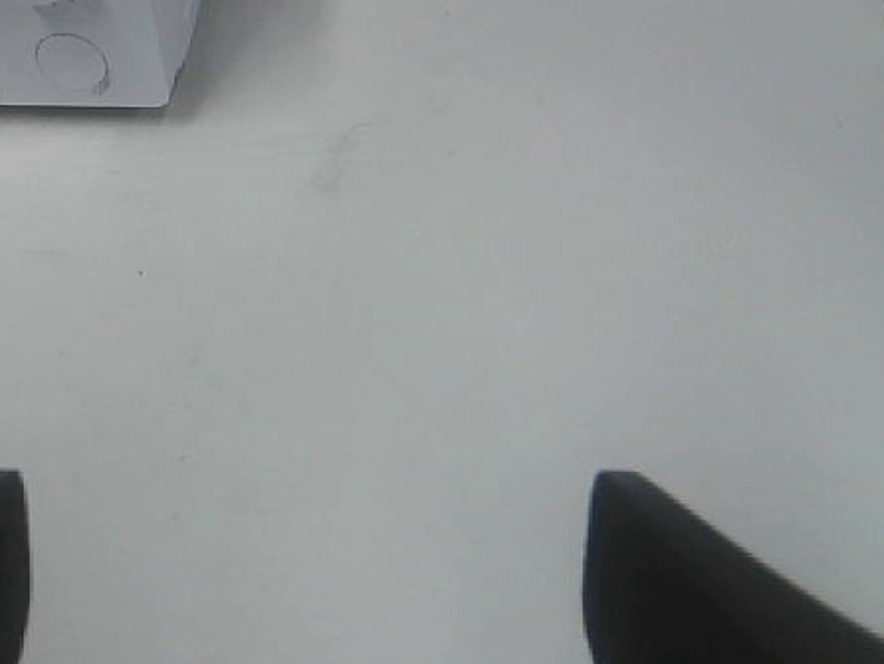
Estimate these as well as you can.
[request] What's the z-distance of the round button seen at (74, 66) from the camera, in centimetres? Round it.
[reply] 51 cm
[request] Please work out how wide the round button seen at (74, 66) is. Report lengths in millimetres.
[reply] 36 mm
